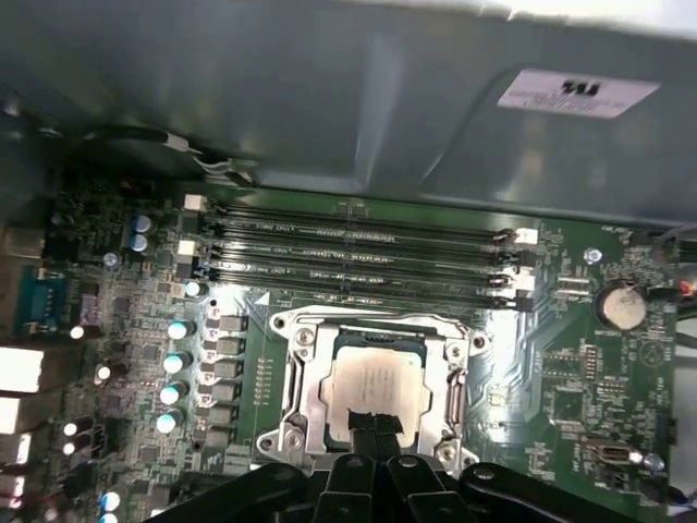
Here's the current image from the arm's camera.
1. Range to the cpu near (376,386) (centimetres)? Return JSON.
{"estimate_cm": 19.7}
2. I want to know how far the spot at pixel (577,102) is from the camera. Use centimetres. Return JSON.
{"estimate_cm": 10.3}
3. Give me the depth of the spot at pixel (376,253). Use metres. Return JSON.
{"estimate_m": 0.207}
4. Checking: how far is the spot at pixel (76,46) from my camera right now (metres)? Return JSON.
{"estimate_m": 0.106}
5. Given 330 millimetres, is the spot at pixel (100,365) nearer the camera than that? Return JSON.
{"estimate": true}
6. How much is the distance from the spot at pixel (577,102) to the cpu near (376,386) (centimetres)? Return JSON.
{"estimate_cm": 13.9}
